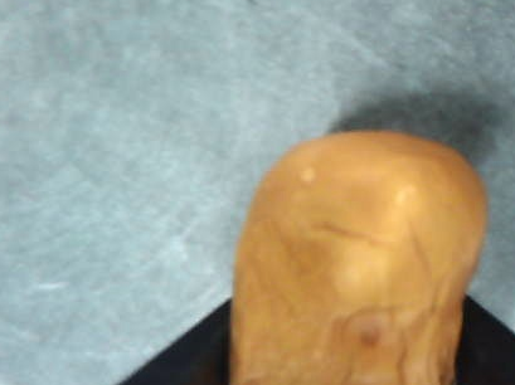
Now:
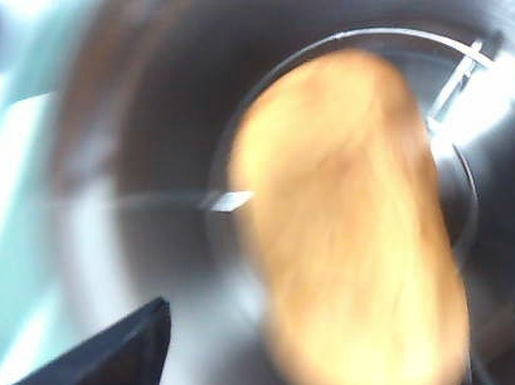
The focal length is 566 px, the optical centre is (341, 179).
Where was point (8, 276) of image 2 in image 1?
out of view
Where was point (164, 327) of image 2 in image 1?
on the gripper
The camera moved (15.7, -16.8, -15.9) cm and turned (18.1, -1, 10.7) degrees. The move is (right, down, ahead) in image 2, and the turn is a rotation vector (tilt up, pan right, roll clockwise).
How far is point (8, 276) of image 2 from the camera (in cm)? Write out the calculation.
Same point in image 1: out of view, so can't triangulate
Depth by eye ~ 19.3 cm
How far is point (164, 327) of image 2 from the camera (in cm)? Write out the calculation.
Same point in image 1: it moves with the camera, so can't triangulate
Depth by eye ~ 11.9 cm
